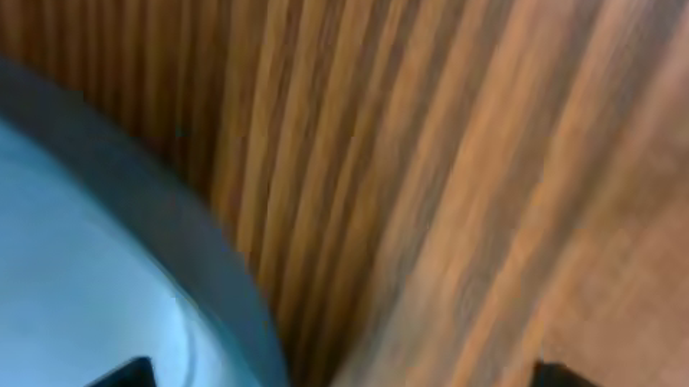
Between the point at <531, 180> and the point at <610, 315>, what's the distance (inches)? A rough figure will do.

2 in

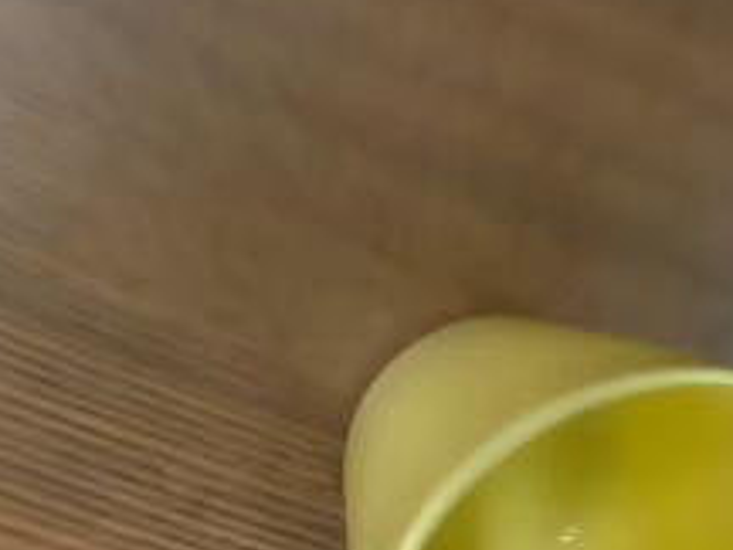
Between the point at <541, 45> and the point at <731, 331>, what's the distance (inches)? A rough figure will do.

3 in

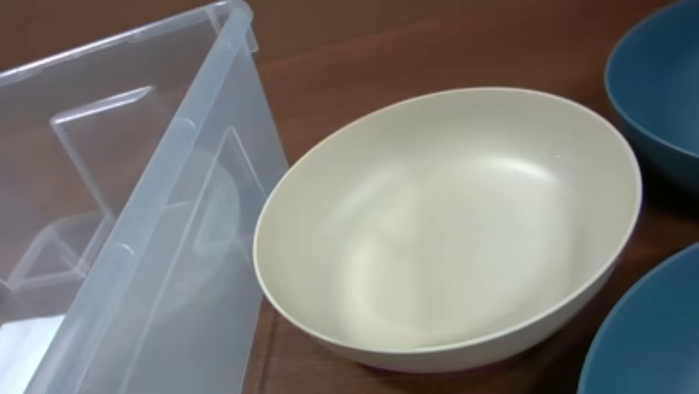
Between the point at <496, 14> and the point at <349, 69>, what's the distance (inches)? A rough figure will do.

6 in

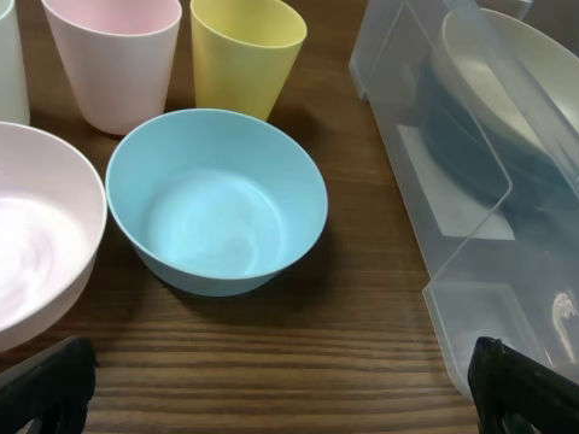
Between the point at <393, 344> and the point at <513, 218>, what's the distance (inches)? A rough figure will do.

4 in

